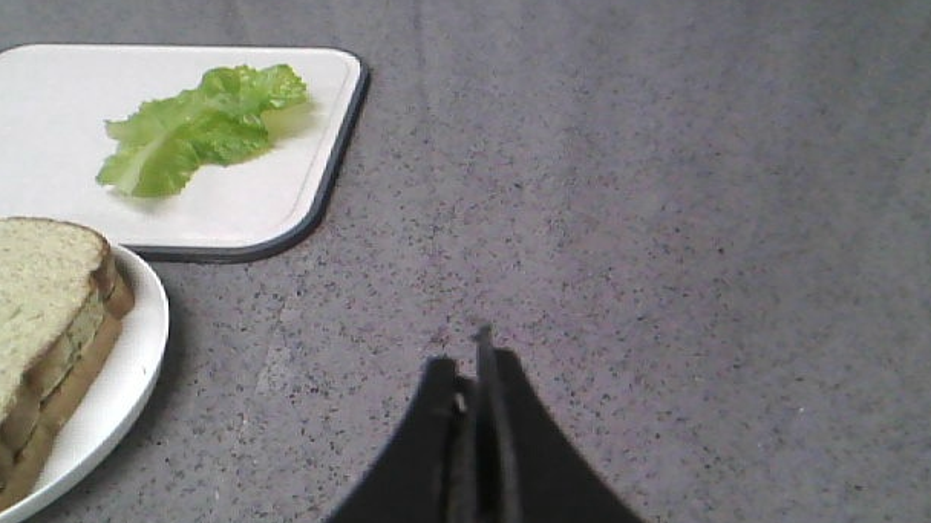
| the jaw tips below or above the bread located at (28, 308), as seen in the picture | below |
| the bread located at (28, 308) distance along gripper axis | 21 centimeters |
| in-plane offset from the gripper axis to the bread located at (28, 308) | 20 centimeters to the left, 9 centimeters down |
